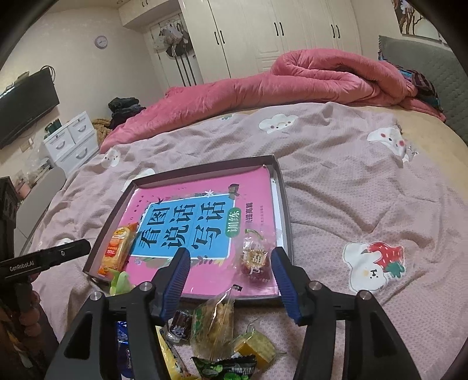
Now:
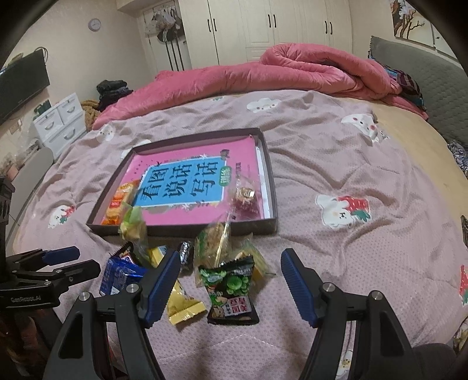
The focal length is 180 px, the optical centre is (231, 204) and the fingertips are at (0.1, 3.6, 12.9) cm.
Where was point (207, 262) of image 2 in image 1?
[202, 351]
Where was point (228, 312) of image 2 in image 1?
out of view
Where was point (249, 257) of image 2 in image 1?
[250, 357]
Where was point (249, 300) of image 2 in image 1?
out of view
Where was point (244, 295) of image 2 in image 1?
out of view
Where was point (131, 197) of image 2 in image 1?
[127, 244]
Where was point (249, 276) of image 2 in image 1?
[250, 373]
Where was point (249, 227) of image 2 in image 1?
[257, 302]
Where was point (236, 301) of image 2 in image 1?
out of view
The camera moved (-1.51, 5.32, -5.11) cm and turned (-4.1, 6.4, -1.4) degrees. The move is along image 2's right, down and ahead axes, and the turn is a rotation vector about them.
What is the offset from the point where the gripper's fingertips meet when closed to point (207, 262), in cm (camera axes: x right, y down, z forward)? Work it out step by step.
Same point in image 1: (202, 351)
Lens distortion: too large to triangulate
Depth: about 16.1 cm
Right of the camera: about -2.3 cm
Down from the camera: about 5.4 cm
From the fingertips = (right, down, depth) - fingertips = (-2.3, 5.4, 16.1) - (0.1, 3.6, 12.9) = (-2.4, 1.8, 3.2) cm
Between the fingers? no
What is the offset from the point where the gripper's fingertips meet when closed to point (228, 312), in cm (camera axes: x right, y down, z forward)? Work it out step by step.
Same point in image 1: out of view, so can't triangulate
Depth: about 14.2 cm
Right of the camera: about -0.3 cm
Down from the camera: about 9.8 cm
From the fingertips = (right, down, depth) - fingertips = (-0.3, 9.8, 14.2) - (0.1, 3.6, 12.9) = (-0.4, 6.2, 1.3) cm
Between the fingers? no
